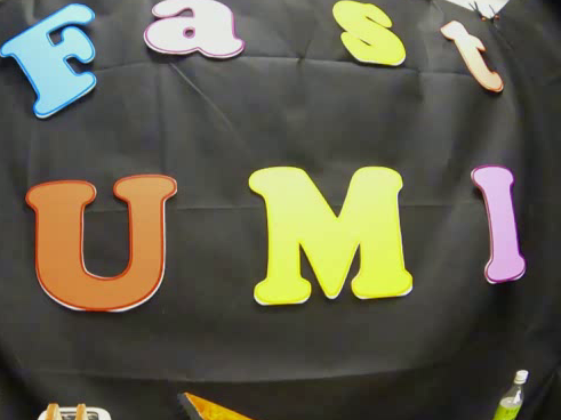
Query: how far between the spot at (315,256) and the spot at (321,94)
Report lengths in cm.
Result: 38.1
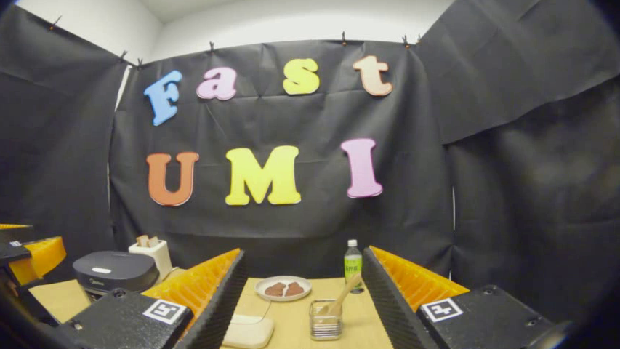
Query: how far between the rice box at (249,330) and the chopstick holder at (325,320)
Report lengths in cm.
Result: 19.5
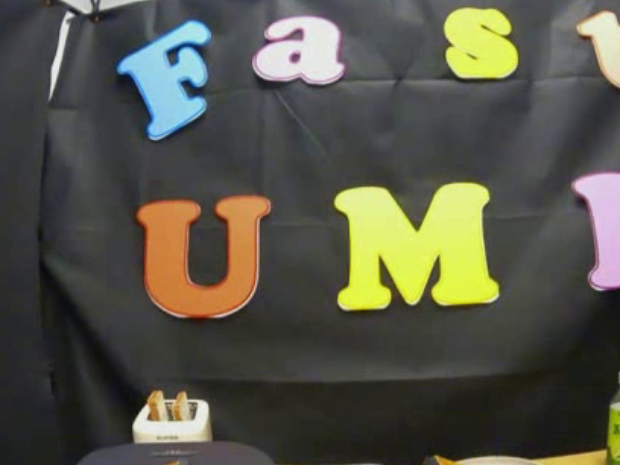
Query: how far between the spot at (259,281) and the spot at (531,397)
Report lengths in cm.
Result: 64.0
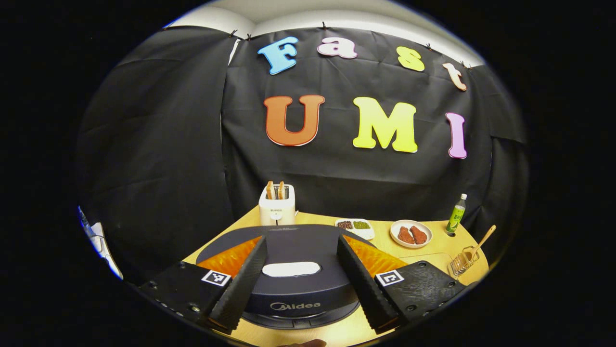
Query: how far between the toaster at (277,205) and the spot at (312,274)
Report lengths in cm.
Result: 36.2
